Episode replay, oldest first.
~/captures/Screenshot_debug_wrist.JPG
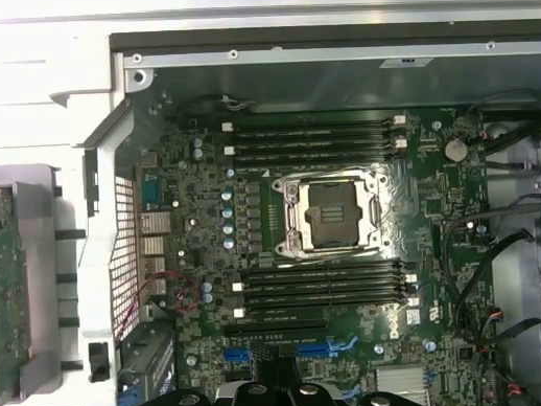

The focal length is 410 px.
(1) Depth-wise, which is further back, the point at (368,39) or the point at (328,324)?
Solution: Farther: the point at (328,324)
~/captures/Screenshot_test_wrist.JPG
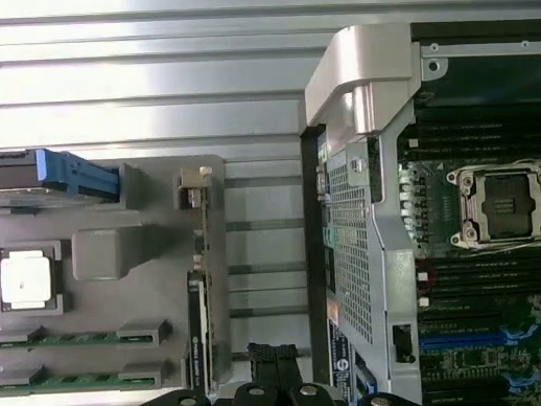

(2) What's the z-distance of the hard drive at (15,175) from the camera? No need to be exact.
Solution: 216 mm from the camera.
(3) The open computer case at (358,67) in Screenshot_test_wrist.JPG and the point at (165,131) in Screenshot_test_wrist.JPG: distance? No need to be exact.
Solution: 213 mm or so.
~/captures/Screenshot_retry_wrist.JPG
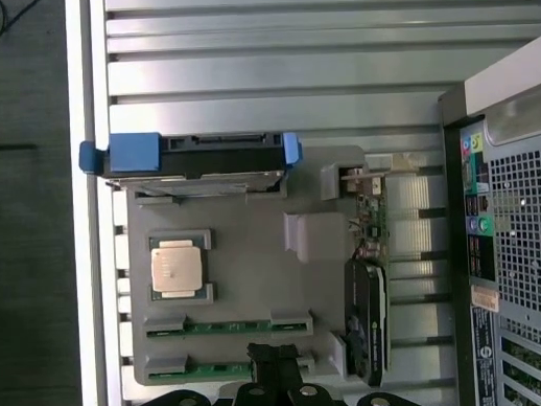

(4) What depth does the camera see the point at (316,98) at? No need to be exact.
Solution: It's roughly 387 mm from the lens.
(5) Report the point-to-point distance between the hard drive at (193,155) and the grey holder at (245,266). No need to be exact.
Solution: Estimated: 169 mm.
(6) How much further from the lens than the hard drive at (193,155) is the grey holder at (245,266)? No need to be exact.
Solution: Depth difference is 146 mm.
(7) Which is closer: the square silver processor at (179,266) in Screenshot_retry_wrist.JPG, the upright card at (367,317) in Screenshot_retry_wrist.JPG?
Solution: It's the upright card.
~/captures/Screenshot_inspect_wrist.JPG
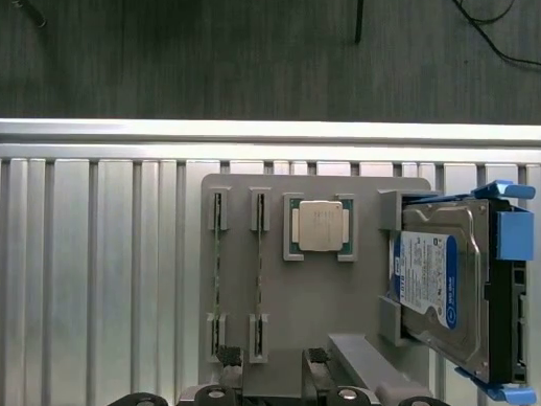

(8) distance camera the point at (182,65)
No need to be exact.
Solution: 1209 mm or so.
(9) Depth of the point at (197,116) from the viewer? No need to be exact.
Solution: That's 1205 mm.
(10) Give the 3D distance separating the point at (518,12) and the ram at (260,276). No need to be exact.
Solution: ~1406 mm
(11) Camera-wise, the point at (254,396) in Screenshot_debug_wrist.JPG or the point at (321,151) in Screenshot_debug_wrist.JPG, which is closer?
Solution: The point at (254,396) in Screenshot_debug_wrist.JPG, by the look of it.
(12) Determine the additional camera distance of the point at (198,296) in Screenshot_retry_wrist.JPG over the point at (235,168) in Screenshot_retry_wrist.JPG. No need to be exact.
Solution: Close to 132 mm.
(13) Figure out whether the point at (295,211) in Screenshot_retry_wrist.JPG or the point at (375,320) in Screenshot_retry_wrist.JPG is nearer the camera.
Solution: Looks like the point at (375,320) in Screenshot_retry_wrist.JPG.
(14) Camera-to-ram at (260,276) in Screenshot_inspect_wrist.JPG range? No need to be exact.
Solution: About 363 mm from the camera.
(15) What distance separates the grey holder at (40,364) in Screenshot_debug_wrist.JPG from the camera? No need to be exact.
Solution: About 346 mm.
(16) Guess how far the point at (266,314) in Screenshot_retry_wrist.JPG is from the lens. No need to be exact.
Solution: Somewhere near 369 mm.
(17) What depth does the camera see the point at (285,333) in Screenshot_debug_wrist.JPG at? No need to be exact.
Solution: About 358 mm from the camera.
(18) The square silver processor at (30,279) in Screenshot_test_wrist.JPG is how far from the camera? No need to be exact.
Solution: 343 mm, roughly.
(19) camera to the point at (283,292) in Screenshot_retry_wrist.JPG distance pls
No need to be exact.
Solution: It's roughly 371 mm from the lens.
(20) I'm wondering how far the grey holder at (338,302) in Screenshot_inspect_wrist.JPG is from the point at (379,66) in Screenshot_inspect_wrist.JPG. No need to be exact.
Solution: ~1064 mm
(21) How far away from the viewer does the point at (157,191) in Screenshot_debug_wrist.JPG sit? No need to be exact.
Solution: Roughly 352 mm from the viewpoint.
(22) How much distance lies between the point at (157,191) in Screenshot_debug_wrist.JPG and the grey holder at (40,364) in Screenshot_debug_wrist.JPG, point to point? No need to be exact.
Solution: Close to 181 mm.
